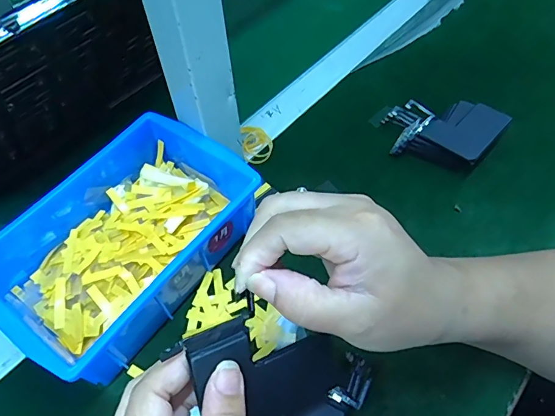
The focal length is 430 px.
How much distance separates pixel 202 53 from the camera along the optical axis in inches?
12.22

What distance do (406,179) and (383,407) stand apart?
0.705ft

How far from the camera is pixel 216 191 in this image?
401mm

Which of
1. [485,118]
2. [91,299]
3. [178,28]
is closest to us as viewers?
[178,28]

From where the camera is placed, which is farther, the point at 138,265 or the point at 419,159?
the point at 419,159

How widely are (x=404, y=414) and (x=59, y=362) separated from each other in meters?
0.23

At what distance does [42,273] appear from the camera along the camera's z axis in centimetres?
35.2

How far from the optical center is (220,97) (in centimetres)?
35.4

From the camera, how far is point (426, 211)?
0.40 metres

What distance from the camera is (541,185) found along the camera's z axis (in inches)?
15.97

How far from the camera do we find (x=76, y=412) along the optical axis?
1.018 ft

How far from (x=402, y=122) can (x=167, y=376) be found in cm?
35.7

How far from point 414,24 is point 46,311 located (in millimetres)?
542

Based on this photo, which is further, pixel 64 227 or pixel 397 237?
pixel 64 227

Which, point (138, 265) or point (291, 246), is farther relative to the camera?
point (138, 265)

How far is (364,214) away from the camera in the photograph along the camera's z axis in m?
0.19

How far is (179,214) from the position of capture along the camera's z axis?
0.36 meters

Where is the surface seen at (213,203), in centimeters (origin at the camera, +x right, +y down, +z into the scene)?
(-5.8, -0.4, 38.5)

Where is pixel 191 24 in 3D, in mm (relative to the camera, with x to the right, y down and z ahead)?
(-58, -125, 288)

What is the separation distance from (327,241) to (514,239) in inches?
10.73

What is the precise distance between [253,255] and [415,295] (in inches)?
2.99

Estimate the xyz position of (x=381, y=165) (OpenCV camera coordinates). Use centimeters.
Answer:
(10.7, -4.4, 43.8)

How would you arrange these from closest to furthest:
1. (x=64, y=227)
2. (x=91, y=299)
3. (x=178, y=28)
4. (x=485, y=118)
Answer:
(x=178, y=28) → (x=91, y=299) → (x=64, y=227) → (x=485, y=118)
